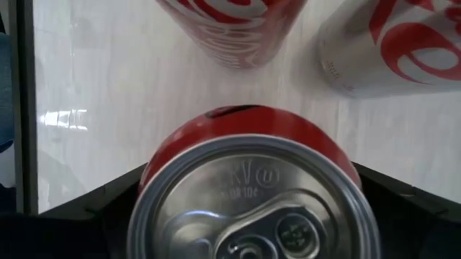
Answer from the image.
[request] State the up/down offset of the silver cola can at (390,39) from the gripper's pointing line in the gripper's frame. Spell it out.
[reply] Six centimetres up
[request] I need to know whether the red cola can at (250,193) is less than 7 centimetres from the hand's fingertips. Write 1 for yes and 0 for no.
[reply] 1
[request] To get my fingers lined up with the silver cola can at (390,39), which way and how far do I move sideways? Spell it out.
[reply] Four centimetres to the right
